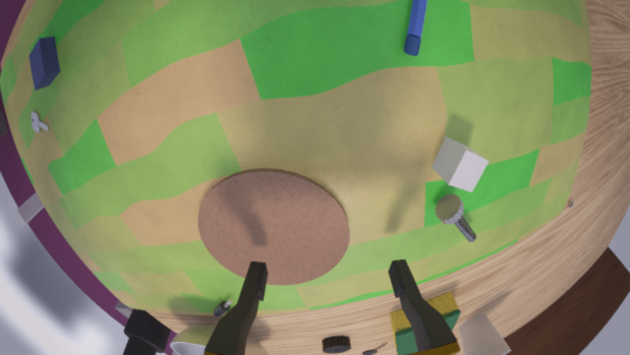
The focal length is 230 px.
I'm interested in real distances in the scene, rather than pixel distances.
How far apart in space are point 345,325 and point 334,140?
0.211m

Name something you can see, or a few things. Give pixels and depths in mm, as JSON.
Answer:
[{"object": "coaster", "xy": [274, 225], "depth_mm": 131}, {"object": "gear", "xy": [336, 344], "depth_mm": 216}, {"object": "cube", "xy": [459, 165], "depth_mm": 98}, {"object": "key", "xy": [373, 350], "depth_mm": 264}, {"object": "bowl", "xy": [202, 337], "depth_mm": 164}, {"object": "plug", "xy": [221, 308], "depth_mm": 173}]

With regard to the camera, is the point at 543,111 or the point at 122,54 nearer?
the point at 122,54

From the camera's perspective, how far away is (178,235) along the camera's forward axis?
0.140 m

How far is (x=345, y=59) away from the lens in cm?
9.3

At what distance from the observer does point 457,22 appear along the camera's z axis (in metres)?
0.081

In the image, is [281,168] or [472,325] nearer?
[281,168]

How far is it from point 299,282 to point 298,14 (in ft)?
0.560

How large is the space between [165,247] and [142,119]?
0.101 m

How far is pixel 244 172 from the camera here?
4.55 inches

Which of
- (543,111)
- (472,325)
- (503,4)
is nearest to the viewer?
(503,4)

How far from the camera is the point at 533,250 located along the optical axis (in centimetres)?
18.6

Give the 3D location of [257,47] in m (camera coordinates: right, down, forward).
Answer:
(-0.026, -0.058, 0.088)

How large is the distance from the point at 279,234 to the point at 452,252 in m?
0.144

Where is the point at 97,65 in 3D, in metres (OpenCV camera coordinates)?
(-0.131, -0.068, 0.079)

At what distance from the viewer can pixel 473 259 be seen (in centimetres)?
17.1

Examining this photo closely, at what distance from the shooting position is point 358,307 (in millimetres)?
192

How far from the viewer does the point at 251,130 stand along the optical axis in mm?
107
